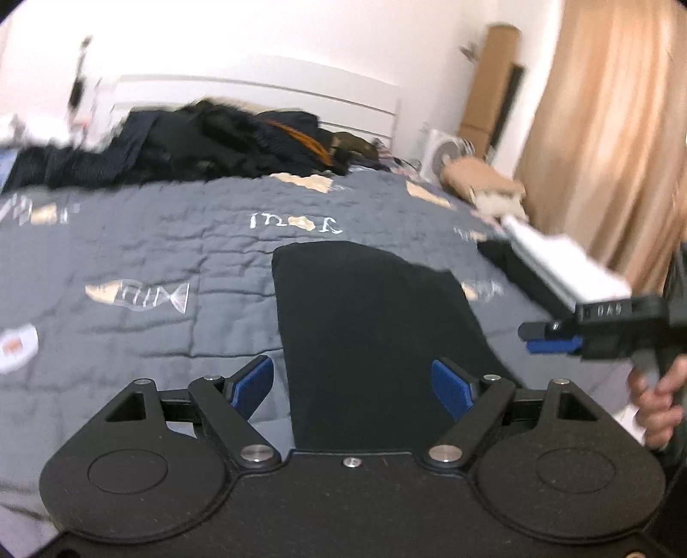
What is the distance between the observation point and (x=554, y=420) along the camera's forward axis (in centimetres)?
6.6

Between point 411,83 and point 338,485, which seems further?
point 411,83

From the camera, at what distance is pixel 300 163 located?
3.264 ft

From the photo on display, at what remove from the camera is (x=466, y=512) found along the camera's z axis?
0.139 ft

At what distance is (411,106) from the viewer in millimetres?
1908

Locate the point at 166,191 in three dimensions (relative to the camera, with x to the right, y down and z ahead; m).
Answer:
(-0.409, -0.200, 0.600)

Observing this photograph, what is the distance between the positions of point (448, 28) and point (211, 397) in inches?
99.42

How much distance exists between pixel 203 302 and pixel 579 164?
5.768 feet

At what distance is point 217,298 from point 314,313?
0.12 m

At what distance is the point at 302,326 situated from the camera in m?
0.32

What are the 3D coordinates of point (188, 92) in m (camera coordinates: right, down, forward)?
(-0.880, -1.021, 1.331)

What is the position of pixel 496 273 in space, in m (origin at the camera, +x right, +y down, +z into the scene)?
(0.323, -0.021, 0.669)

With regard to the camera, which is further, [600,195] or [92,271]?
[600,195]

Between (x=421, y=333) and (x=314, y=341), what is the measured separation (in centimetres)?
11.7

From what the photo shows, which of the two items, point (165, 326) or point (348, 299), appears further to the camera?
point (348, 299)

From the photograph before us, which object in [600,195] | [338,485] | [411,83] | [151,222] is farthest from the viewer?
[411,83]

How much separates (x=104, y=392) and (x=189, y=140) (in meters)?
0.69

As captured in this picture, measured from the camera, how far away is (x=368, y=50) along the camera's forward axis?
5.236 ft

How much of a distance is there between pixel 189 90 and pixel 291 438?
5.890 ft

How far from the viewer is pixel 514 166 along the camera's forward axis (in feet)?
5.69

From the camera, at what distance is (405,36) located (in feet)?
5.31

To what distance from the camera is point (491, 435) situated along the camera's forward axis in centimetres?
6.9

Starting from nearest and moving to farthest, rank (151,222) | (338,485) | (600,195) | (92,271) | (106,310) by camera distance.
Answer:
1. (338,485)
2. (106,310)
3. (92,271)
4. (151,222)
5. (600,195)
